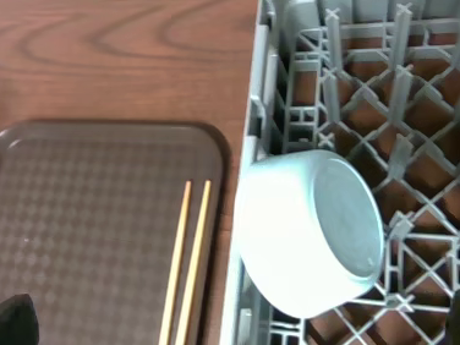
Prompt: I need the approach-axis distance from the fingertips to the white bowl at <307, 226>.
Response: About 13.1 cm along the axis.

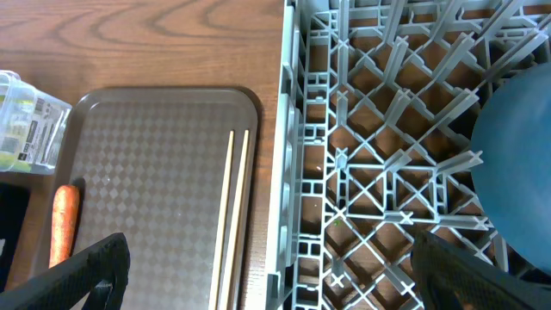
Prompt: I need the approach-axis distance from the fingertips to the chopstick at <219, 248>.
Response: About 19.0 cm along the axis.

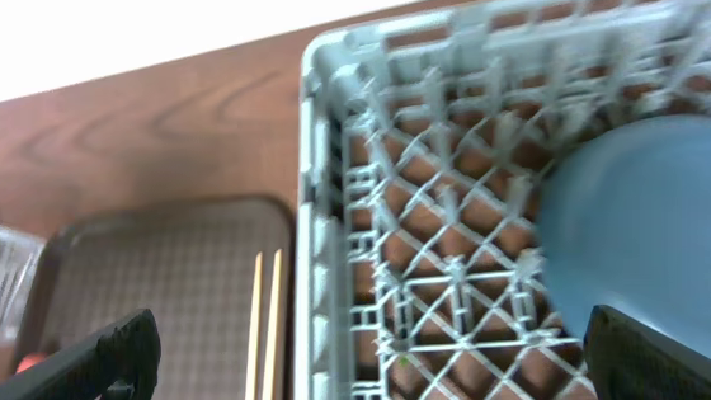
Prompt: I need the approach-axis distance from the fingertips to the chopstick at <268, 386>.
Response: About 18.7 cm along the axis.

